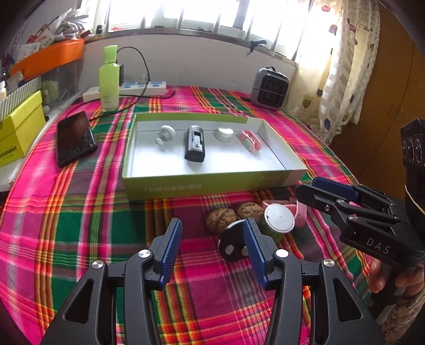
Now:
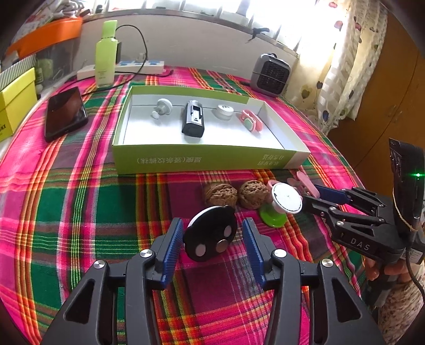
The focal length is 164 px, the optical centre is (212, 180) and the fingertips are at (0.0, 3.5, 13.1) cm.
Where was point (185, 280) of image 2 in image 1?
[188, 290]
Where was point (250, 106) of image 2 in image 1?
[250, 125]
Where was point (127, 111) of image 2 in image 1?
[133, 139]
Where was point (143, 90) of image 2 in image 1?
[147, 117]
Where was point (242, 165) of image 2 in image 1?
[241, 187]
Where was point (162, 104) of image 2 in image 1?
[165, 131]
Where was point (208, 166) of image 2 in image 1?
[209, 191]
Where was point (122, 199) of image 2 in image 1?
[133, 222]
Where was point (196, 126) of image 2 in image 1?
[198, 152]
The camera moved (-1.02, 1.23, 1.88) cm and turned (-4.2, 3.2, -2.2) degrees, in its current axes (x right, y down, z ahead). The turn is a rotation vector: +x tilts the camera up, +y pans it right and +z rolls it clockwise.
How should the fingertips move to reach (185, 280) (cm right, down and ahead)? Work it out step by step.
Match in image 1: (188, 290)
Lens distortion: too large to triangulate
Depth by eye: about 10.2 cm
Right of the camera: about -2.0 cm
Down from the camera: about 7.2 cm
From the fingertips = (right, down, depth) - fingertips = (-2.0, 7.2, 10.2) - (0.0, 3.5, 13.1) = (-2.0, 3.7, -2.9) cm
Would the fingertips close on that exact spot? no
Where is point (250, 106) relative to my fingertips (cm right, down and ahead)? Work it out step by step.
Match in image 1: (250, 125)
Lens distortion: small
Corrected for the turn = (250, 125) rotated by (4.2, -3.2, 2.2) degrees = (244, 113)
Parallax in y = 113 - 106 = 7 px, too small to triangulate
Depth by eye: about 28.3 cm
Right of the camera: about 7.3 cm
Down from the camera: about -14.1 cm
From the fingertips = (right, down, depth) - fingertips = (7.3, -14.1, 28.3) - (0.0, 3.5, 13.1) = (7.3, -17.6, 15.2) cm
Would the fingertips close on that exact spot? no
